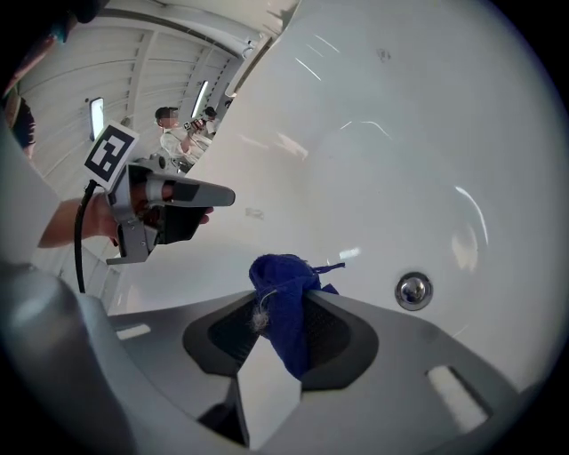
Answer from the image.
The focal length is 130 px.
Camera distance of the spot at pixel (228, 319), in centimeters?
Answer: 6.6 centimeters
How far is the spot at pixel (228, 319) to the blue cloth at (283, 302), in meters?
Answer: 0.041 meters
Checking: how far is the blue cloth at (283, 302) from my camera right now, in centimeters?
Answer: 9.1 centimeters
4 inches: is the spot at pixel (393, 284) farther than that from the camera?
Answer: yes
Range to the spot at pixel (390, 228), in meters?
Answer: 0.239 meters
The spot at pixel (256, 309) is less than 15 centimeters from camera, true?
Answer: yes
